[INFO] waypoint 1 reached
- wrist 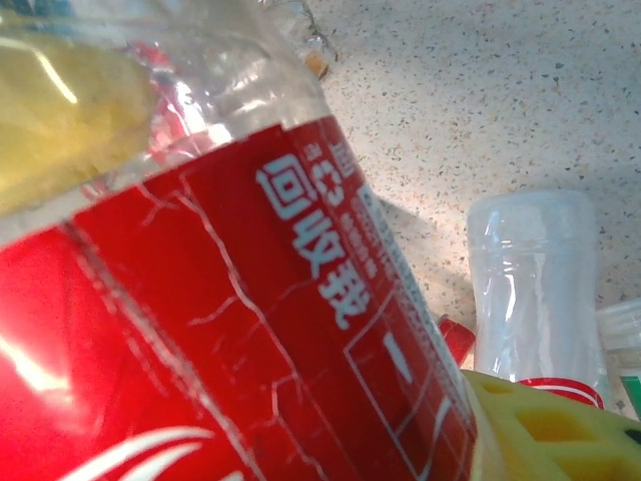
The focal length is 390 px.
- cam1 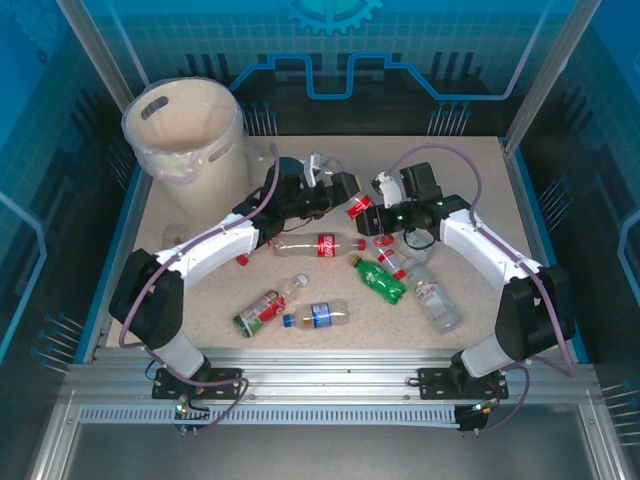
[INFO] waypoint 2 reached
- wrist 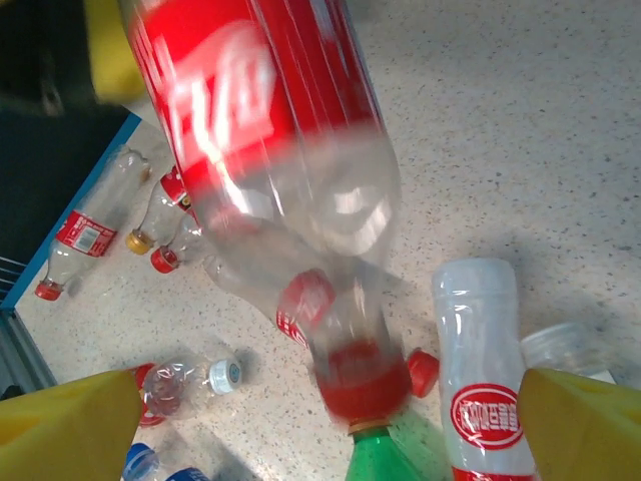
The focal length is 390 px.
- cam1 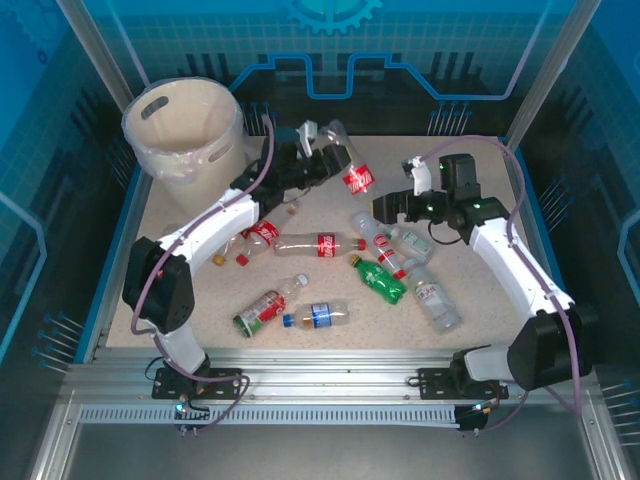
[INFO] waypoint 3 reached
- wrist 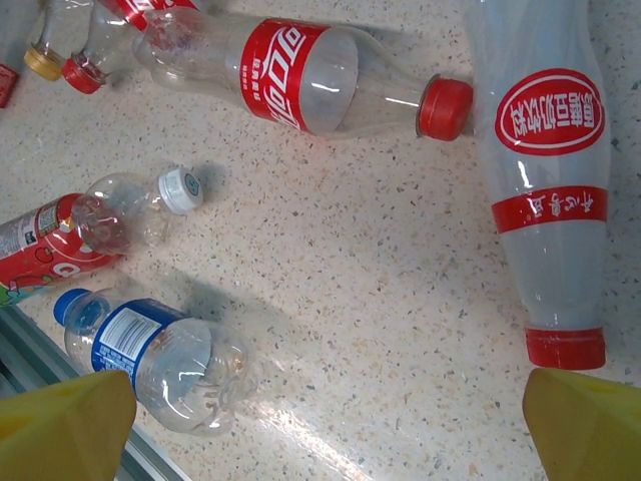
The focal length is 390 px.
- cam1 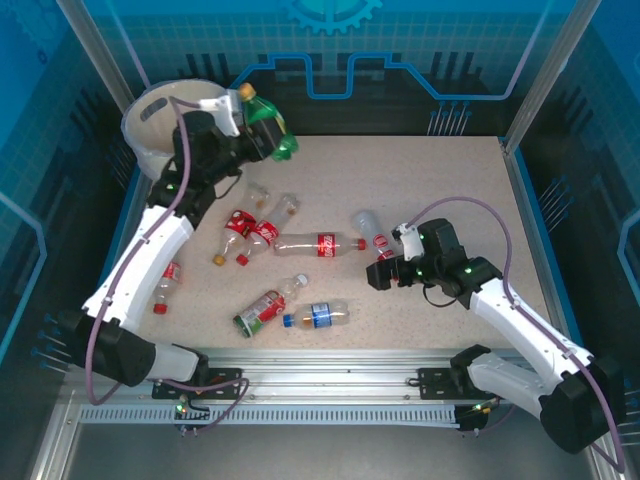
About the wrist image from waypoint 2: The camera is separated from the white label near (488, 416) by 23 cm.
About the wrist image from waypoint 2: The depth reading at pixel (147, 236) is 48 cm.
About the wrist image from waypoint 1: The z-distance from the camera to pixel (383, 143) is 28 cm.
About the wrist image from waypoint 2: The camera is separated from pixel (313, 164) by 10 cm.
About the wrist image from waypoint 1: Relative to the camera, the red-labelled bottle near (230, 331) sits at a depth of 5 cm.
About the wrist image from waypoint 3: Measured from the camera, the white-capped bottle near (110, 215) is 28 cm away.
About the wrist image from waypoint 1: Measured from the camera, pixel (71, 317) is 4 cm away.
